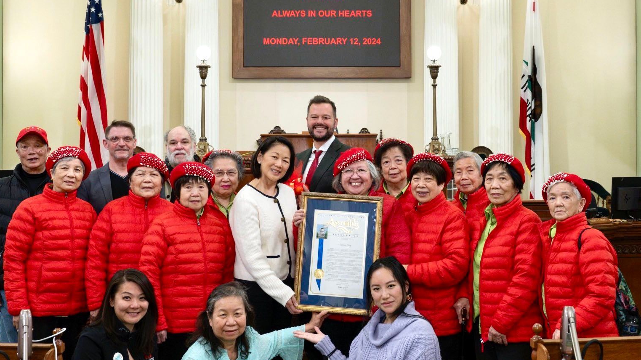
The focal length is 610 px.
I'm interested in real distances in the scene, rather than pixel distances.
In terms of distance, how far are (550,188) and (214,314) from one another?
190 centimetres

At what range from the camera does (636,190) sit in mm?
6277

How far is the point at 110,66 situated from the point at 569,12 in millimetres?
7189

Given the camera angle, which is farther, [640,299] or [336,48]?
[336,48]

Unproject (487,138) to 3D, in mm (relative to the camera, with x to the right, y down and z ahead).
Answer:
(2535, -622, 9292)

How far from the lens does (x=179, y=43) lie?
9.55 metres

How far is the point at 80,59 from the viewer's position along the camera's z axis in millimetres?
9348

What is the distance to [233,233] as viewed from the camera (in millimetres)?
3410

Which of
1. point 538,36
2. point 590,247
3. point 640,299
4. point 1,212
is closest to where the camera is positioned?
point 590,247

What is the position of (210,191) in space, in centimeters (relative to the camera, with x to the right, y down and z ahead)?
(-67, 7, 368)

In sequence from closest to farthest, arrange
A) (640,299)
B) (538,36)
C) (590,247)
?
1. (590,247)
2. (640,299)
3. (538,36)

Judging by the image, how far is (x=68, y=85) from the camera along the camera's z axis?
932 centimetres

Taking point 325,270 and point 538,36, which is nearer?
point 325,270

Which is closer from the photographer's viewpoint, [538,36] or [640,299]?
[640,299]

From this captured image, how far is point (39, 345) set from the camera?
2.60 metres

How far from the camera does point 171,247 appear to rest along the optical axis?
133 inches

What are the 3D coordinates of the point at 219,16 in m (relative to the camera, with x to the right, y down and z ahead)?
(-1.60, -2.59, 9.58)

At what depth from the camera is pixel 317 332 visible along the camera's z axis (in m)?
3.23

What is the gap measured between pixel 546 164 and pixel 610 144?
1.58 meters

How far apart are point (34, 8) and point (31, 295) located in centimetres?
732

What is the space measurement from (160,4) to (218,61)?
3.98 ft

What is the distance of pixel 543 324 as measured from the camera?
3402mm

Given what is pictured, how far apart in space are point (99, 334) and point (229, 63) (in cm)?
727
